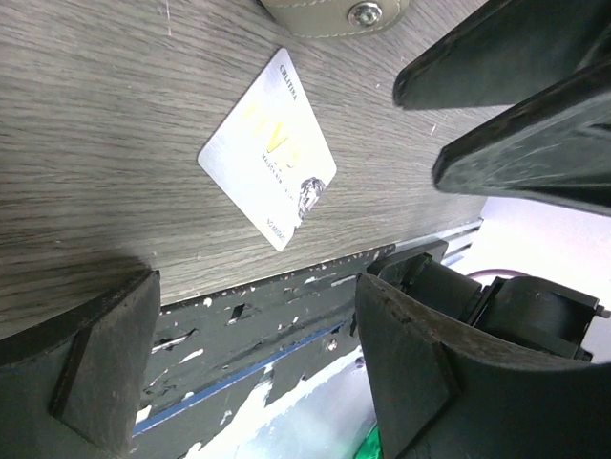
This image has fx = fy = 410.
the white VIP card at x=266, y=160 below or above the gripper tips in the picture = above
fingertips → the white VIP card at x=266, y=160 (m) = 0.05
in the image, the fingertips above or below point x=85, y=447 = above
